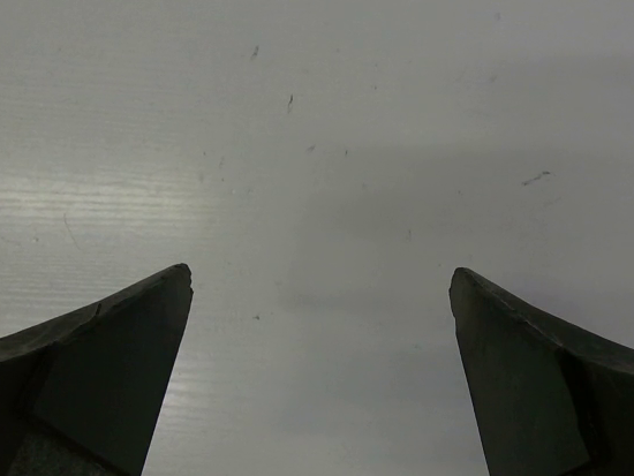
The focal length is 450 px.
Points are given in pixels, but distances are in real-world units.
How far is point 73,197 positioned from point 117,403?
0.606ft

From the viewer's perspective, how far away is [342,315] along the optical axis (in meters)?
0.254

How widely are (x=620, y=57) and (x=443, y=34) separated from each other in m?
0.111

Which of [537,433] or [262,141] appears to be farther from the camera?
[262,141]

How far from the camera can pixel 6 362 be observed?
0.244 ft

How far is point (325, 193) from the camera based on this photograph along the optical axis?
25.6 cm

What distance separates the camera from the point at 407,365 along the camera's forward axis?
0.253 m

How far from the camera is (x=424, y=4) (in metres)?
0.262

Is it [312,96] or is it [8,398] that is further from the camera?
[312,96]

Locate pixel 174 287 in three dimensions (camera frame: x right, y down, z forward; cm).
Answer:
(-4.3, 1.5, 13.8)

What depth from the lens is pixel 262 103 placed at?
258 mm

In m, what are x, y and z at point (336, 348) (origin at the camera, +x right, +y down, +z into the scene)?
(0.011, 0.061, 0.253)

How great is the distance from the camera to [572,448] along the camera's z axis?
7.2 cm

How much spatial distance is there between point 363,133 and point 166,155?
0.112 m

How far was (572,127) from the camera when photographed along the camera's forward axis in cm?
26.0

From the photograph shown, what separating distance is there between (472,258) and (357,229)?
0.221ft

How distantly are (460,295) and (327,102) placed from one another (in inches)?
6.26

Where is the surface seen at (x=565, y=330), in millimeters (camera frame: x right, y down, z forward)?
(51, 19, 91)

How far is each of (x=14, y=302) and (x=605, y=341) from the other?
27.6 cm

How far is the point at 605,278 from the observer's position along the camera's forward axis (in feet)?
0.841

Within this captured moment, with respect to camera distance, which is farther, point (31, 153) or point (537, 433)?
point (31, 153)
